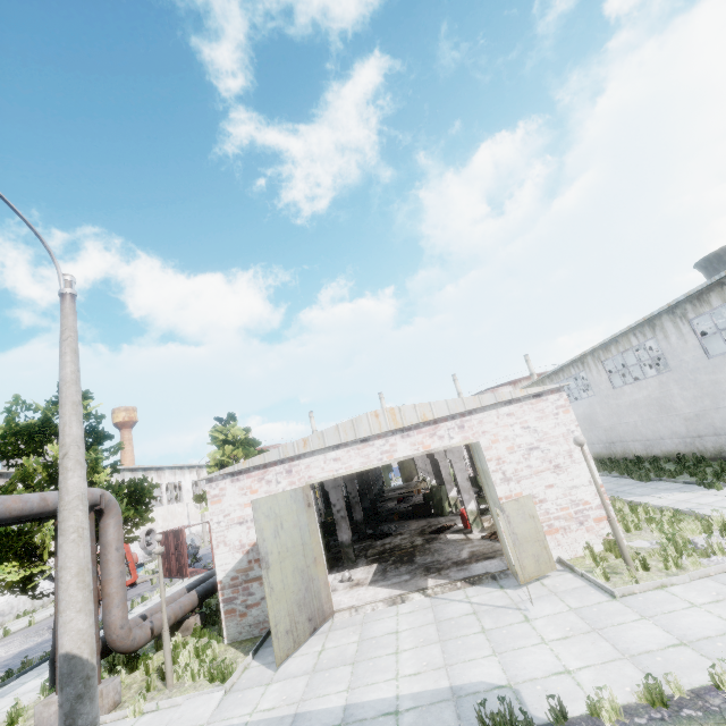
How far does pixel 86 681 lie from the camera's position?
17.4 feet

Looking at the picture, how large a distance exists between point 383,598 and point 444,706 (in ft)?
18.0

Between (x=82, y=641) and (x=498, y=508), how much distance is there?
8701 mm

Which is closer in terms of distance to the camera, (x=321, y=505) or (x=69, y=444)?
(x=69, y=444)

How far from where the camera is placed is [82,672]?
17.3ft

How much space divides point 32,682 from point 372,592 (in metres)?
11.8

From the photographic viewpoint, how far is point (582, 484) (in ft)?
37.4

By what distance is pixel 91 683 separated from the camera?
5.34 m

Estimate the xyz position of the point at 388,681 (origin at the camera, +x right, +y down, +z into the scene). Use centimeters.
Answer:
(51, 630, 719)

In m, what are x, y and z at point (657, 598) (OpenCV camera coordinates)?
(6.21, 4.96, 7.66)

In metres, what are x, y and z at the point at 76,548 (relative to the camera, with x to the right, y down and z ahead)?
(-4.52, 2.92, 5.72)

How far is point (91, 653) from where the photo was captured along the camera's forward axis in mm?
5453

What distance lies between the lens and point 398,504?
3322 cm

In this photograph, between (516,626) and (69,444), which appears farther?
(516,626)

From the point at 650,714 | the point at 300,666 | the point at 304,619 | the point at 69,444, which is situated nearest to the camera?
the point at 650,714

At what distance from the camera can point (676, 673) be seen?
5527 millimetres

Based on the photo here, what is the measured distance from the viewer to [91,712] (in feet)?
17.1

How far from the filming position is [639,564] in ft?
29.5

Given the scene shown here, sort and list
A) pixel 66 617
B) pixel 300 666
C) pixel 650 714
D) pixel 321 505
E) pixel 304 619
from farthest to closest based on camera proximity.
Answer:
1. pixel 321 505
2. pixel 304 619
3. pixel 300 666
4. pixel 66 617
5. pixel 650 714

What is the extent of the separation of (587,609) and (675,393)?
695 inches

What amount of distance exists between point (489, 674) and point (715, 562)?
6.31 m

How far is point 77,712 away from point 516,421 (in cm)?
1185

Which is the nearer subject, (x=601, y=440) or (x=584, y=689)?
(x=584, y=689)
